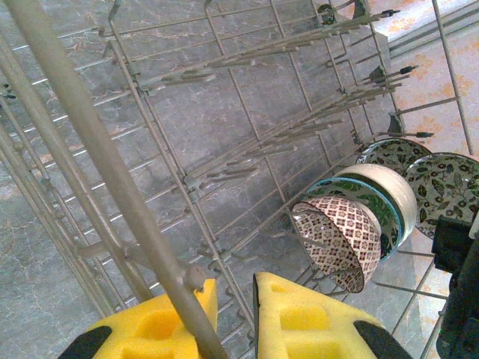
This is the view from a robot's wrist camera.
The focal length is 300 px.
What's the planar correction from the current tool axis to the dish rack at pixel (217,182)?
The sideways and vertical offset from the gripper's axis to the dish rack at pixel (217,182) is 2.7 centimeters to the left and 8.4 centimeters down.

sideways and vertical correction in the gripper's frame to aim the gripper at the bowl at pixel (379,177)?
To center the bowl at pixel (379,177) on the tool axis, the gripper moves 15.6 centimeters to the right and 6.8 centimeters down.

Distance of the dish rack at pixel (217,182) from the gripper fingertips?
The straight-line distance between the gripper tips and the dish rack at pixel (217,182) is 26.0 centimeters.

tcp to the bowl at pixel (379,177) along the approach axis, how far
The bowl at pixel (379,177) lies ahead of the gripper tips, along the gripper axis, by 23.0 centimeters.

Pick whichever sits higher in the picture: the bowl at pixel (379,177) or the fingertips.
The bowl at pixel (379,177) is higher in the picture.

